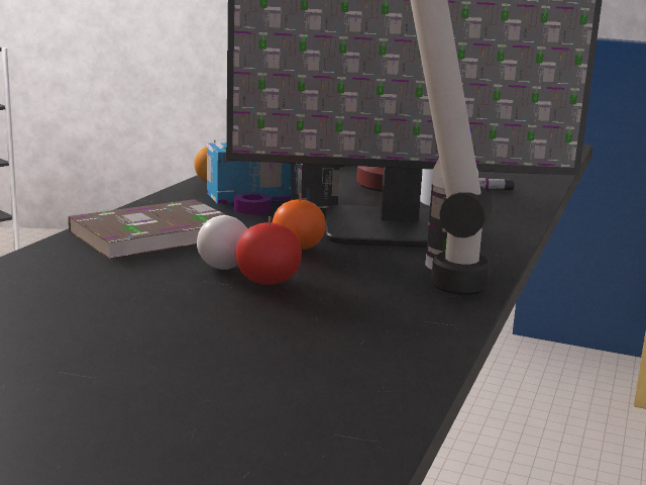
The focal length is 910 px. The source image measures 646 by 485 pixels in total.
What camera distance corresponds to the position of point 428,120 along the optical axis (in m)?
1.284

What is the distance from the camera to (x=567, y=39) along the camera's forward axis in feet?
4.103

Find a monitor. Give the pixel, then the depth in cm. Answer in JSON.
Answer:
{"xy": [378, 100], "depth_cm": 127.5}

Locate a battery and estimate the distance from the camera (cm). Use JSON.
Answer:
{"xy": [497, 184], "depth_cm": 158.3}

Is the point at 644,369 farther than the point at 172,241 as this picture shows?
Yes

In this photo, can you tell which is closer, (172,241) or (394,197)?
(172,241)

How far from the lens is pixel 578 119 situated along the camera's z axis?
1.285 meters

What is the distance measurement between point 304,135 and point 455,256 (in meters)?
0.323

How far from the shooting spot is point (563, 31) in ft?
4.092

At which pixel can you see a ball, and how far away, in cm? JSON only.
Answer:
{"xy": [220, 241], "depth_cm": 109.9}

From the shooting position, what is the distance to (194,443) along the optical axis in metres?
0.739

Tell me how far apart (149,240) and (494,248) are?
472 millimetres

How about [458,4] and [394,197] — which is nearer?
[458,4]

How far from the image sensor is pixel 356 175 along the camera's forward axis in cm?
164.8

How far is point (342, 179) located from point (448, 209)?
1.855 feet

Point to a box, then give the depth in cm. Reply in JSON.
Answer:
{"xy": [244, 177], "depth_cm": 142.2}

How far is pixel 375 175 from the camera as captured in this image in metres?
1.534

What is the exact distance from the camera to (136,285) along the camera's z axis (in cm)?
107.2

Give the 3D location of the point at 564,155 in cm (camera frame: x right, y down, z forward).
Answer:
(34.9, -12.6, 130.0)

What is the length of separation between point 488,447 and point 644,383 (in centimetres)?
58.5

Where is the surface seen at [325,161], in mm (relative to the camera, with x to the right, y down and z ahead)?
(4, -116, 1302)
